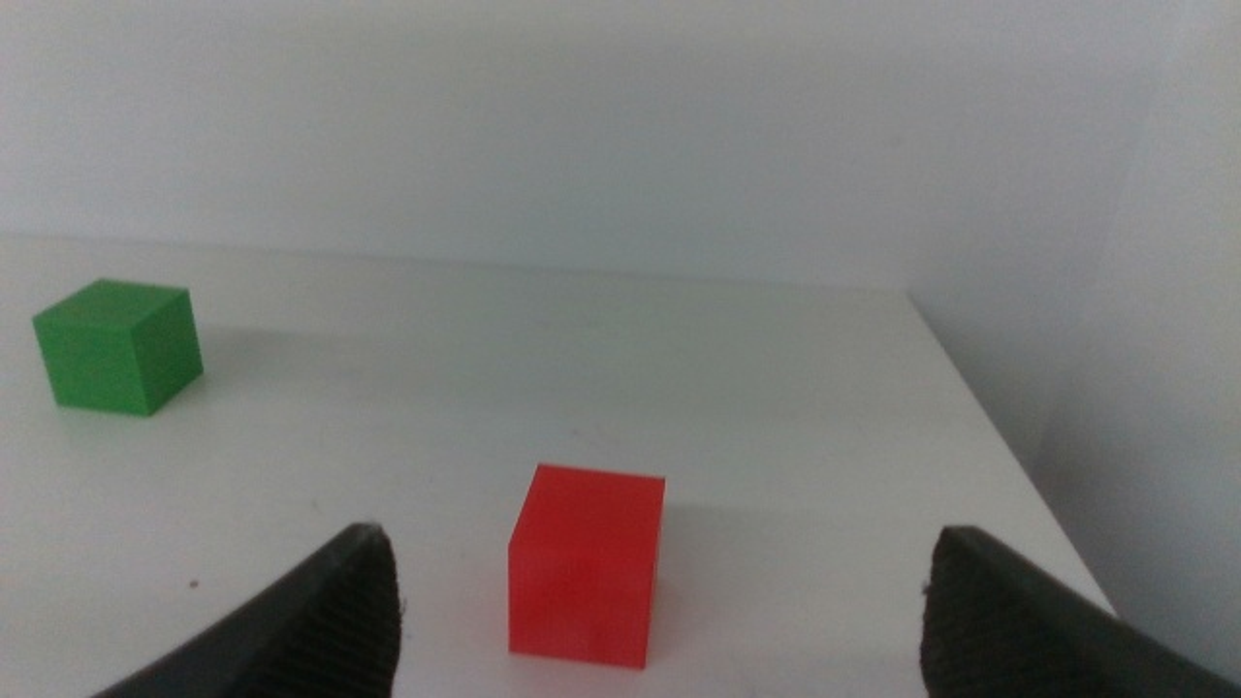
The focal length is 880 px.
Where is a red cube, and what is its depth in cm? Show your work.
Pixel: (588, 563)
Opposite edges: (571, 660), (592, 469)
Apparent size = sqrt((592 - 571)^2 + (660 - 469)^2) = 192 px
Physical size ≈ 6.9 cm
Distance = focal length * physical size / apparent size = 880 * 6.9 / 192 = 31.6 cm
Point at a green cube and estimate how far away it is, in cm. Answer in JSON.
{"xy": [119, 348], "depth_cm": 42.9}
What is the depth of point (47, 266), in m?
0.566
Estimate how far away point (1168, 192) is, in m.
0.577
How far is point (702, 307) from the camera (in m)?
0.602
